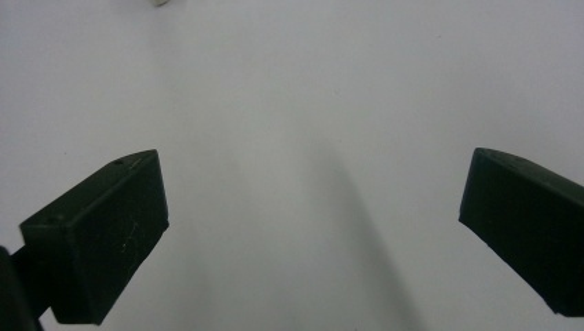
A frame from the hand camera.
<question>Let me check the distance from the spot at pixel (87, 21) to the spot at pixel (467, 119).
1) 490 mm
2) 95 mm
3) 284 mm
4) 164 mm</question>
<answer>3</answer>
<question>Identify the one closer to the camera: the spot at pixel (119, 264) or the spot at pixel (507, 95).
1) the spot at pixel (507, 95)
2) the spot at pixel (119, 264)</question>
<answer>2</answer>
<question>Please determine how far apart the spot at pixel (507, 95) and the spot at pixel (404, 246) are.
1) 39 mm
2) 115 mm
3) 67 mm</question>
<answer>2</answer>
